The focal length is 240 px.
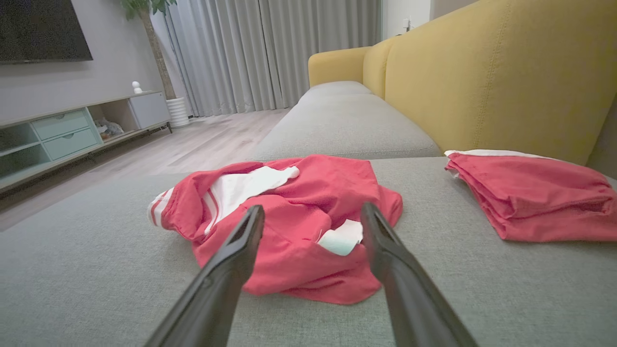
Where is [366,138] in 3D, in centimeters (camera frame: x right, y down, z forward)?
(15.7, -15.0, 65.9)

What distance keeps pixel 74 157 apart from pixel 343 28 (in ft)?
10.715

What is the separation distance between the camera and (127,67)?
101.76 inches

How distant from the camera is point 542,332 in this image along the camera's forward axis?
6.18 inches

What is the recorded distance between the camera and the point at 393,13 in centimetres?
236.8

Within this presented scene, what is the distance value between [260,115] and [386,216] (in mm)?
3247

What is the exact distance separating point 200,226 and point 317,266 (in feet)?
0.450

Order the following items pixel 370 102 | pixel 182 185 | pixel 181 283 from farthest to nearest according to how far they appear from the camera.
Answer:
pixel 370 102, pixel 182 185, pixel 181 283

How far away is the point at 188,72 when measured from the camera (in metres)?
3.541

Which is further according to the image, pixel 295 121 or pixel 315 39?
pixel 315 39

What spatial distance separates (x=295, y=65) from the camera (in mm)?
3387

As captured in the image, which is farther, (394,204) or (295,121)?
(295,121)

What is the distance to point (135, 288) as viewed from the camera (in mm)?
229

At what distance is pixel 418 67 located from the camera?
0.848 m

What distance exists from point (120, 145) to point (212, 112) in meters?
1.528

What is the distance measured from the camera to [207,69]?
3.508 metres

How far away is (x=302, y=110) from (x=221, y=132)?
68.85 inches

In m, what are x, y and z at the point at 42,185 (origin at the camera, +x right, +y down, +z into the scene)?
(-2.035, -0.052, 1.714)

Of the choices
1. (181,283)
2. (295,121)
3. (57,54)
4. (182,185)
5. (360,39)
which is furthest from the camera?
(360,39)

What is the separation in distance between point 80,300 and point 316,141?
57.6cm

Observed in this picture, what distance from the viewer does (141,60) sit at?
2.775 m

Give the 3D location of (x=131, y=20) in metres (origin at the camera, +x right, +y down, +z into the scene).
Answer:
(-2.061, -2.007, 2.645)

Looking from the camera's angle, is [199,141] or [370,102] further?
[199,141]
